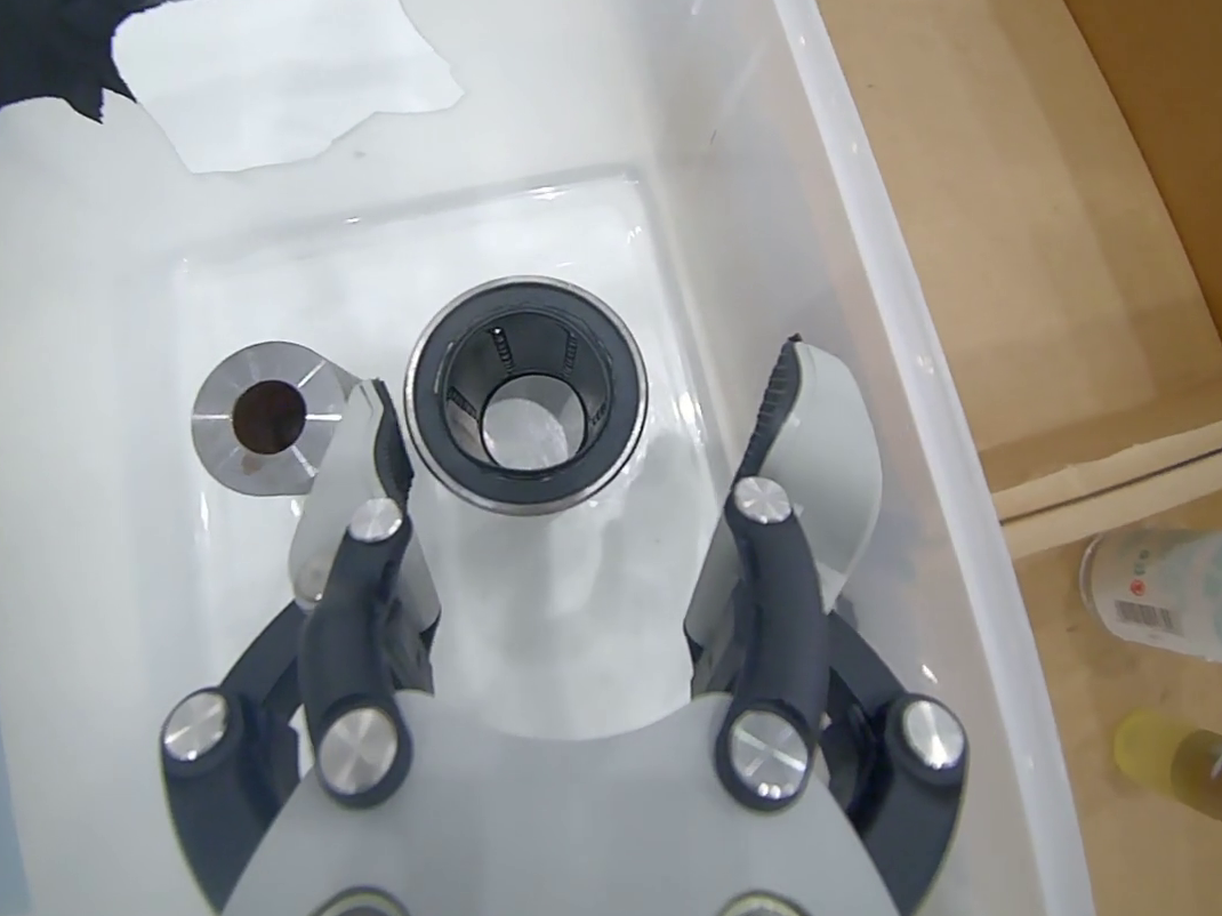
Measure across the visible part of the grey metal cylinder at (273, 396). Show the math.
Actual size ≈ 3.8 cm
Opposite edges: (232, 489), (297, 343)
Apparent size = sqrt((297 - 232)^2 + (489 - 343)^2) = 160 px
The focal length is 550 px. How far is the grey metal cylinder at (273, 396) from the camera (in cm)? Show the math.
Depth = focal length * actual size / apparent size = 550 * 3.8 / 160 = 13.1 cm
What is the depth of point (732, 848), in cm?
5.0
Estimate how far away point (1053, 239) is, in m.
0.205
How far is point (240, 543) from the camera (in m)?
0.172
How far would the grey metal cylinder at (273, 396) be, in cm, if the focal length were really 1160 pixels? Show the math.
Depth = focal length * actual size / apparent size = 1160 * 3.8 / 160 = 27.6 cm
